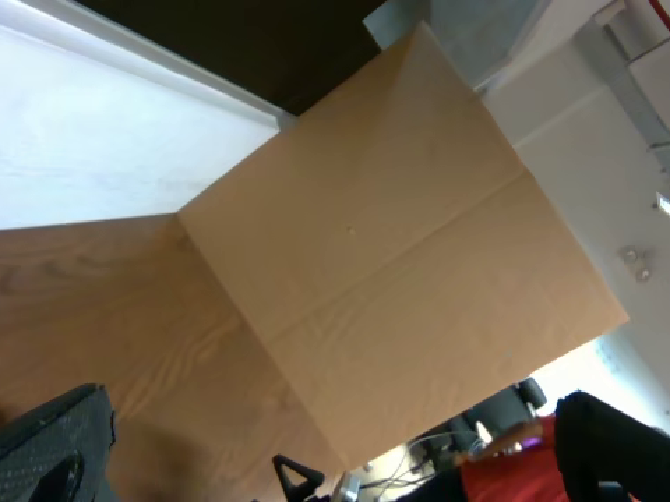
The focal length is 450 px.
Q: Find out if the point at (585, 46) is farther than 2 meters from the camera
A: Yes.
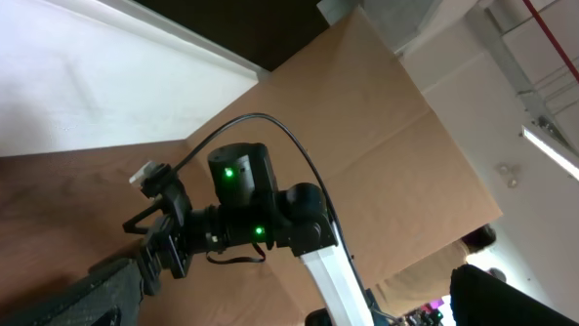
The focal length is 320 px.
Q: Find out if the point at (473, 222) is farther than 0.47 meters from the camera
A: Yes.
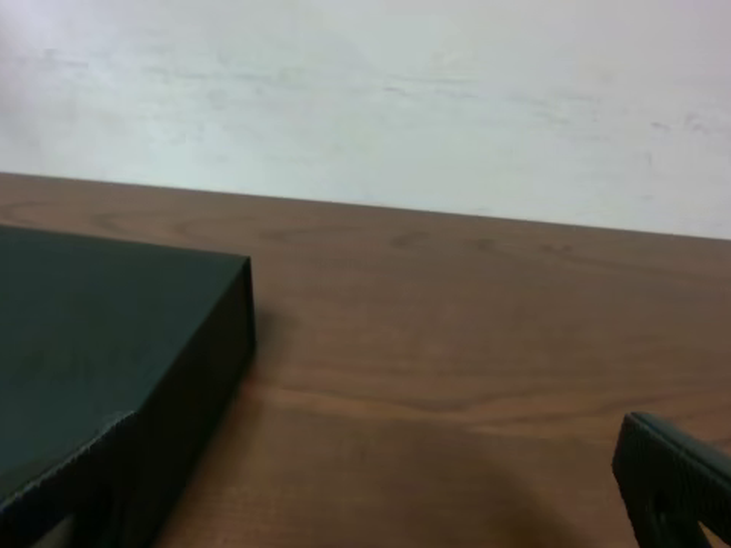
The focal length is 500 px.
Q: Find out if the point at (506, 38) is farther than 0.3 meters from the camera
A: Yes.
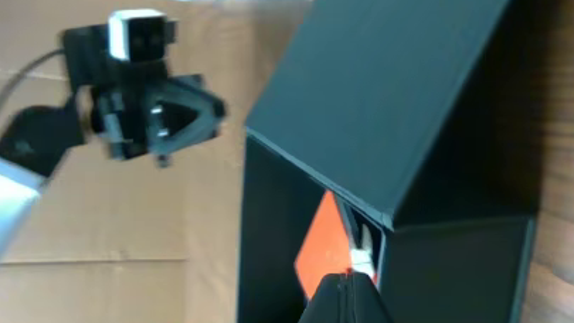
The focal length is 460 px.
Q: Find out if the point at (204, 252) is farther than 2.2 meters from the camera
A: No.
